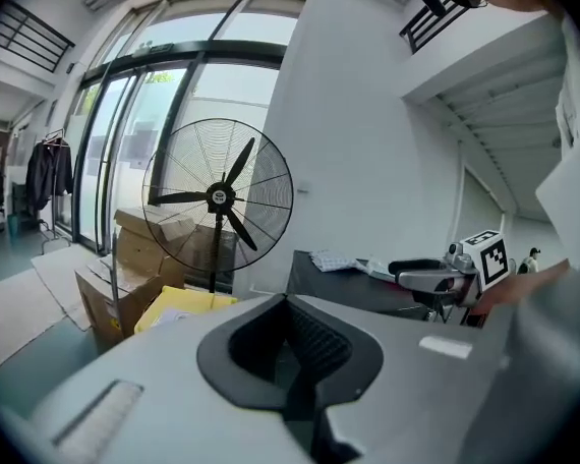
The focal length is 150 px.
In this image, the depth of the point at x=397, y=130 is roughly 39.7 inches.
Between the point at x=389, y=126 and the point at x=294, y=274, the one closer to the camera is the point at x=294, y=274.
Of the point at x=248, y=177 and the point at x=364, y=185, the lower depth value goes to the point at x=248, y=177.
The point at x=308, y=204 and the point at x=397, y=130 sit about 41.0 inches from each other.
In this image, the depth of the point at x=349, y=241 is roughly 45.1 inches.
The distance from the camera to the point at x=308, y=204 is 41.3 inches.
